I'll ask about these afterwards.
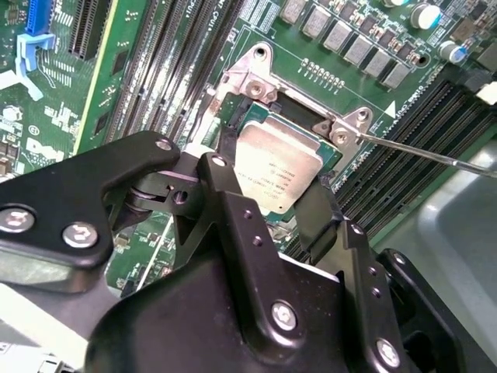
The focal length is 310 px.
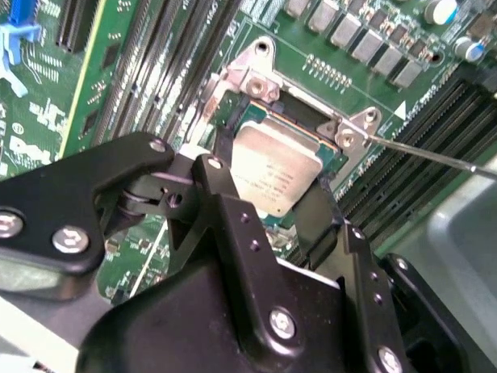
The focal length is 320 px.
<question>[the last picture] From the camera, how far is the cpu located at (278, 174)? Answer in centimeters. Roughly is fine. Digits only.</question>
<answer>15</answer>
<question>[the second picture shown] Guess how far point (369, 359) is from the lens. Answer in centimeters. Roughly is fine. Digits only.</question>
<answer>7</answer>
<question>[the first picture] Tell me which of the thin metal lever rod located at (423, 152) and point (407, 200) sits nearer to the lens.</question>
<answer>thin metal lever rod located at (423, 152)</answer>
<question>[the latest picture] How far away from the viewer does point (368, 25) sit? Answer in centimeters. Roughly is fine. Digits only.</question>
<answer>12</answer>
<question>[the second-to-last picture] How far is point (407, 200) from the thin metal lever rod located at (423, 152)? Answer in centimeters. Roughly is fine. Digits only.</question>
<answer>7</answer>
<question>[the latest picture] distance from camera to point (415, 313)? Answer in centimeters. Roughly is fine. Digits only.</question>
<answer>10</answer>
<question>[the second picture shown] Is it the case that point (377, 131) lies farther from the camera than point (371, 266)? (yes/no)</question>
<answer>Yes.</answer>
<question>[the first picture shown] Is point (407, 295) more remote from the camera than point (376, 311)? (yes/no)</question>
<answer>Yes.</answer>
